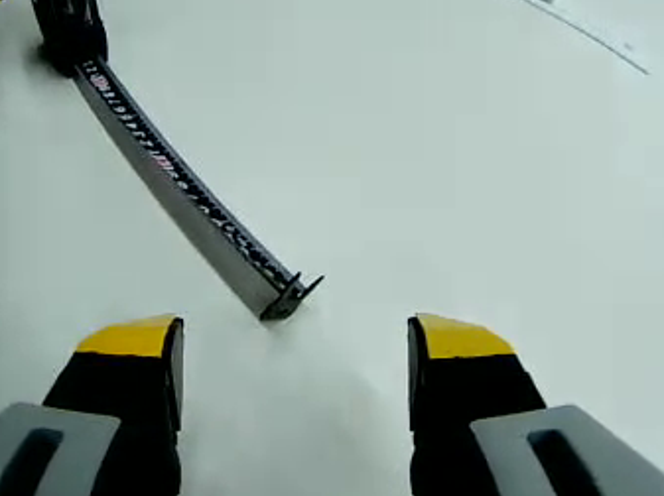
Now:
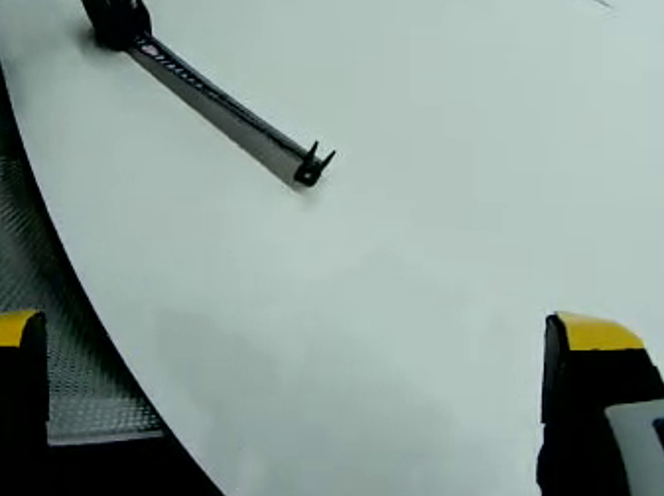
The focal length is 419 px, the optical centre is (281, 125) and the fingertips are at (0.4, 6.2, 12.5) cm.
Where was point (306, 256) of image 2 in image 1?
[262, 418]
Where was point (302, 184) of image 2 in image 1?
[273, 318]
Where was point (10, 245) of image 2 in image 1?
out of view
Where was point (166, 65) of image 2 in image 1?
[114, 107]
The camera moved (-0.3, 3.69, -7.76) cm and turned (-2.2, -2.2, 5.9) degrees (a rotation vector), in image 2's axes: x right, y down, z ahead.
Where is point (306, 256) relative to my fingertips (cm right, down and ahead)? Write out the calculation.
Match in image 1: (262, 418)
Lens distortion: too large to triangulate
Depth ≈ 21.3 cm
Right of the camera ≈ 1.3 cm
Down from the camera ≈ 6.9 cm
From the fingertips = (right, down, depth) - fingertips = (1.3, 6.9, 21.3) - (0.4, 6.2, 12.5) = (0.9, 0.7, 8.8) cm
Would the fingertips close on that exact spot? no
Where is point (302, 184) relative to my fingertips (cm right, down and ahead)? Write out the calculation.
Match in image 1: (273, 318)
Lens distortion: too large to triangulate
Depth ≈ 24.7 cm
Right of the camera = (x - centre x) * depth / focal length = (302 - 281) * 24.7 / 419 = 1.2 cm
Down from the camera = (y - centre y) * depth / focal length = (184 - 125) * 24.7 / 419 = 3.5 cm
From the fingertips = (right, down, depth) - fingertips = (1.2, 3.5, 24.7) - (0.4, 6.2, 12.5) = (0.8, -2.7, 12.2) cm
Would the fingertips close on that exact spot? no
